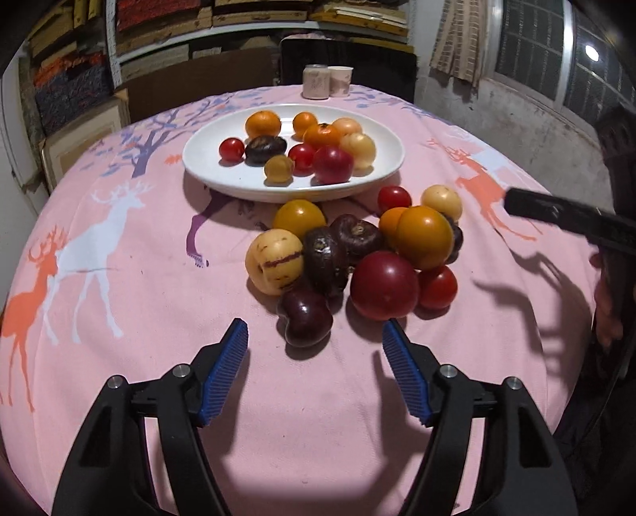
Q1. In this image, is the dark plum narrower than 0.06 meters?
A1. yes

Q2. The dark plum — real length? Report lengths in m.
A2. 0.034

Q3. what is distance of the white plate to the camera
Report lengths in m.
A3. 0.284

